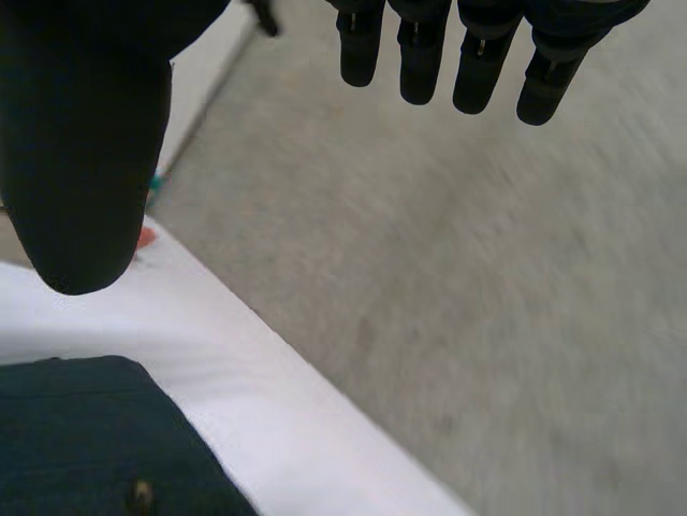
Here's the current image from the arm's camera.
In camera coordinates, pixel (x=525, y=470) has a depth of 22.1 in.
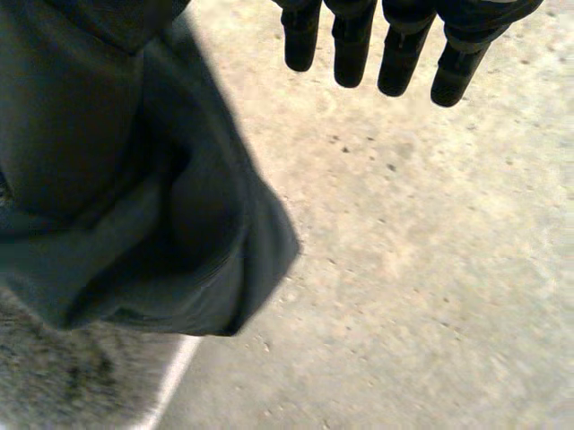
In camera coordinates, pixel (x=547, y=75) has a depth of 19.9 in.
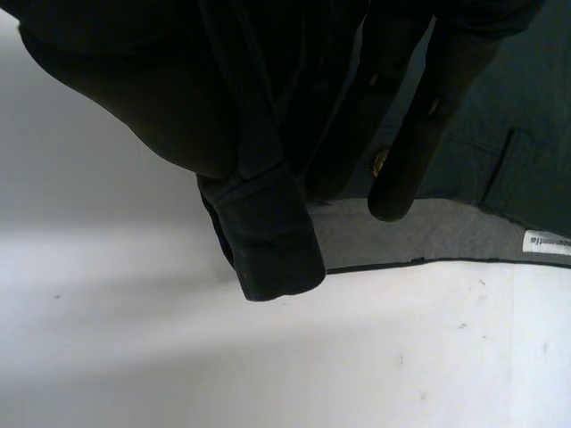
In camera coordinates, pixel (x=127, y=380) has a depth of 6.6 in.
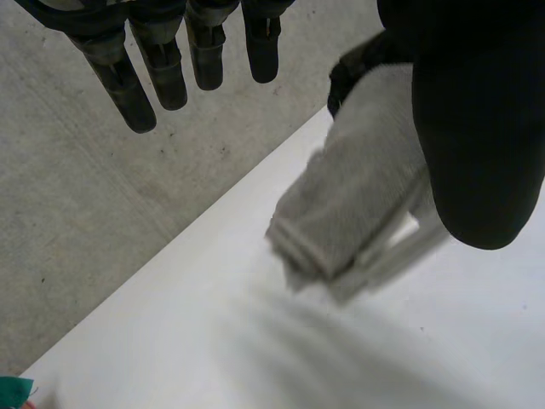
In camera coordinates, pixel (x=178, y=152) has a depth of 27.2 in.
